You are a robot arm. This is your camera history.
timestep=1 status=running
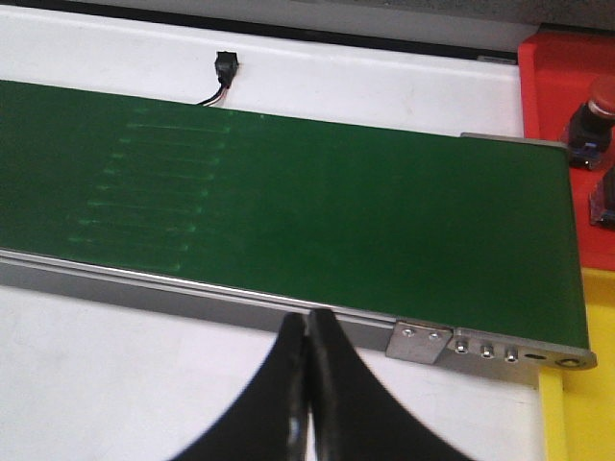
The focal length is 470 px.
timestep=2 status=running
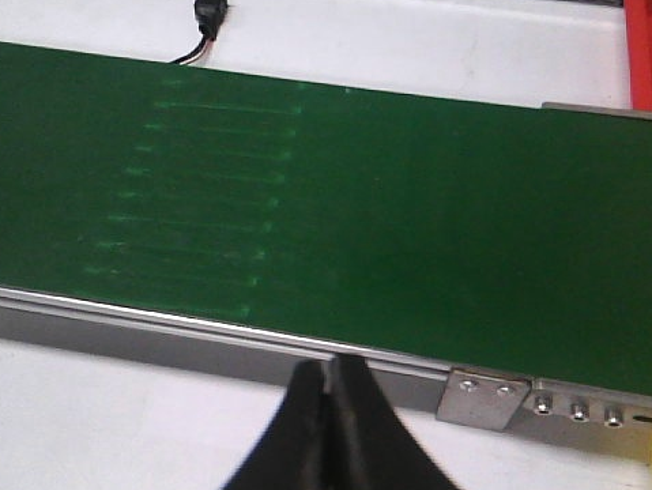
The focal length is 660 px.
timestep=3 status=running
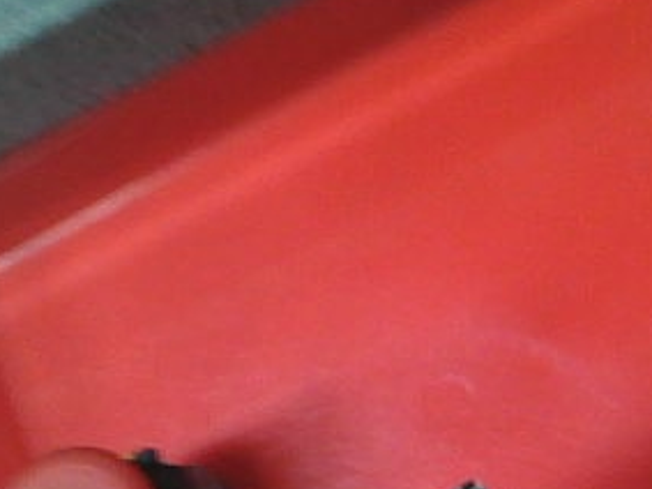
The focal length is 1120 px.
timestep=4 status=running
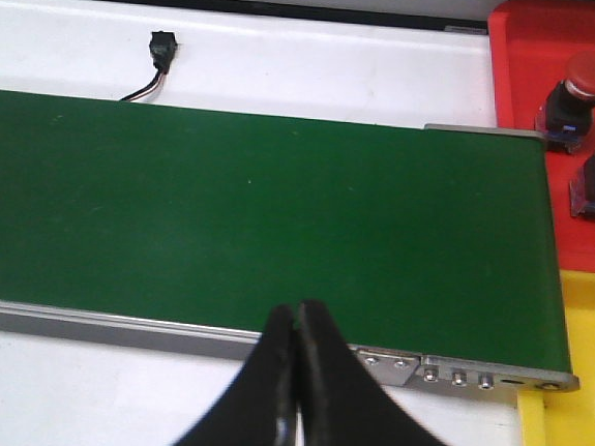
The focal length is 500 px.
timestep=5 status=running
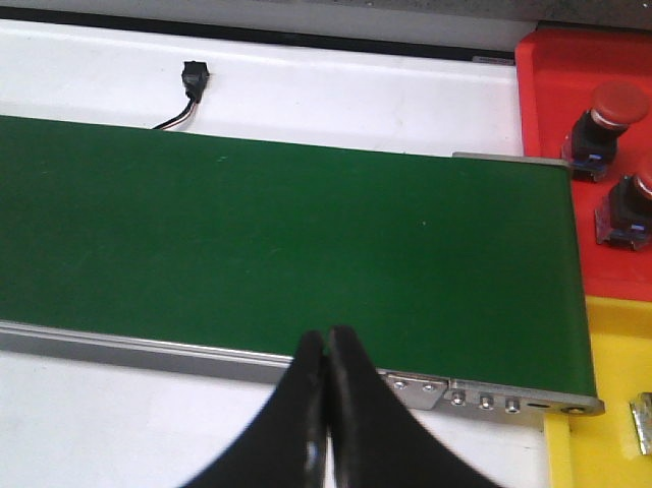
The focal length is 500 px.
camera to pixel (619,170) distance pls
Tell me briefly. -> The depth is 40.3 centimetres.
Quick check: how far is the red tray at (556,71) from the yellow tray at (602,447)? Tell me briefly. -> My estimate is 31.7 centimetres.
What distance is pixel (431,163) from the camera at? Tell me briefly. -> Somewhere near 33.1 centimetres.
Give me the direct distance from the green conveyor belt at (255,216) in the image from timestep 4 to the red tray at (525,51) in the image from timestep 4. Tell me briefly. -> Around 30.8 centimetres, point to point.
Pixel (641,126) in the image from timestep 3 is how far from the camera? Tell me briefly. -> I'd say 32.2 centimetres.
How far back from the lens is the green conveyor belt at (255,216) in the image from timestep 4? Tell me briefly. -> Roughly 30.6 centimetres from the viewpoint.
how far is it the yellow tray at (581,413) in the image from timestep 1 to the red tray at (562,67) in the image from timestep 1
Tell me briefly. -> roughly 32.6 centimetres
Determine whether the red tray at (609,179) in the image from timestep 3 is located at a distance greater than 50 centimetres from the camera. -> No
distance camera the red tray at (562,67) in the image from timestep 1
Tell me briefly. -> The red tray at (562,67) in the image from timestep 1 sits about 46.9 centimetres away.
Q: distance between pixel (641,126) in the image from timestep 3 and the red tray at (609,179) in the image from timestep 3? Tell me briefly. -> They're about 1.8 centimetres apart.
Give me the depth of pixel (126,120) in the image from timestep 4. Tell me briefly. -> It's 33.9 centimetres away.
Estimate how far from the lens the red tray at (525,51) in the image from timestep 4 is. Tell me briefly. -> Roughly 44.9 centimetres from the viewpoint.
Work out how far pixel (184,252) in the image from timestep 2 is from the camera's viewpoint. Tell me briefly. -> It's about 32.2 centimetres away.
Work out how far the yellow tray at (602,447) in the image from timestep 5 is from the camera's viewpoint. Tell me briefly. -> It's 30.7 centimetres away.
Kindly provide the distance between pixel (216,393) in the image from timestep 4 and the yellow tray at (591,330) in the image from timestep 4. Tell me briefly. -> Around 24.6 centimetres, point to point.
